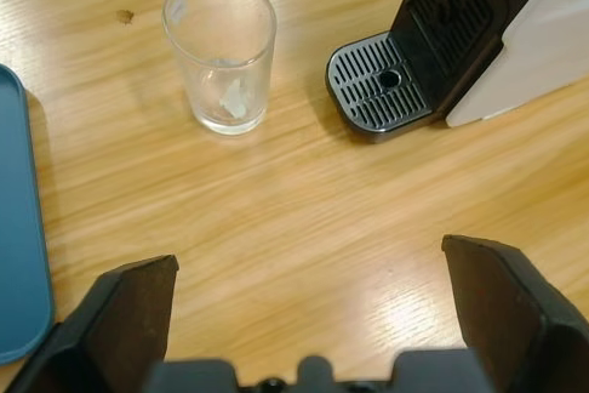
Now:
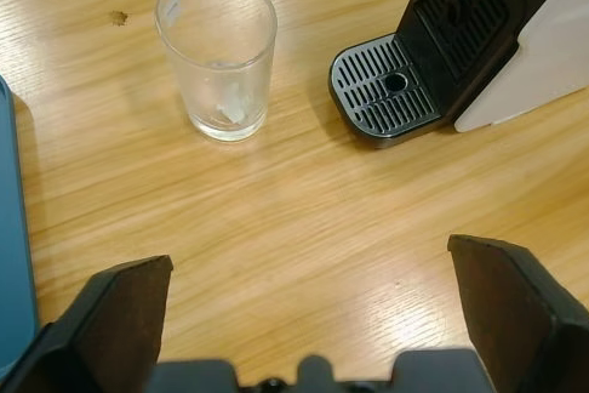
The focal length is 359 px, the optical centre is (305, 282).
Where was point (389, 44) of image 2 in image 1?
[384, 42]
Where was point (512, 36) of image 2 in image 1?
[496, 36]
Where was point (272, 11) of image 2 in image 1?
[271, 11]
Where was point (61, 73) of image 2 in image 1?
[71, 70]
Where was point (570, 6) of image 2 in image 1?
[550, 7]
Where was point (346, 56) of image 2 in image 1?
[342, 53]
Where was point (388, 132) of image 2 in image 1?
[382, 127]
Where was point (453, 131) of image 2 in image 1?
[445, 126]
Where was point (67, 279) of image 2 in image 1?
[79, 266]
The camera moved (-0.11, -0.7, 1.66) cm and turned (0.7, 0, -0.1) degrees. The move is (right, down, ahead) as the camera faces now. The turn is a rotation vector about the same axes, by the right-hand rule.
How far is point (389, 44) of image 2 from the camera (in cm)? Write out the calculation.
In image 1: (384, 42)
Lens distortion: small
Without the rotation = (384, 42) rotated by (-0.7, 0, 0.1) degrees = (384, 48)
Parallax in x = 384 − 389 = -5 px, too small to triangulate
Depth ≈ 29.7 cm
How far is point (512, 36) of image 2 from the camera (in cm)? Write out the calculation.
In image 1: (496, 36)
Lens distortion: small
Without the rotation = (496, 36) rotated by (-0.7, 0, 0.1) degrees = (495, 43)
Parallax in x = 495 − 512 = -17 px
Pixels from centre = 495 − 305 = 190 px
Depth = (focal length × move right − pixels from centre × move ahead) ÷ parallax = (359 × (-0.11) − 190 × 1.66) ÷ (-17) = (-39.49 − 315.4) ÷ (-17) = -354.89 ÷ (-17) = 20.9 cm
